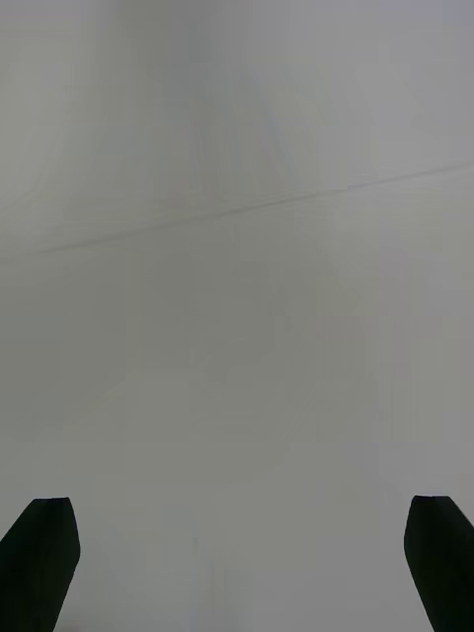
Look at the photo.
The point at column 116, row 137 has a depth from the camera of 386mm.
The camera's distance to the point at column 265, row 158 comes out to 356mm.
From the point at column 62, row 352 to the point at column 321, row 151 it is 295mm.
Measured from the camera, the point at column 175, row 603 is 291mm away.
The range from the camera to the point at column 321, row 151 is 348mm.
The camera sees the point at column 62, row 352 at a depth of 347mm.
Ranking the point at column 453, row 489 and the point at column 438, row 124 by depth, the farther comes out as the point at column 438, row 124.
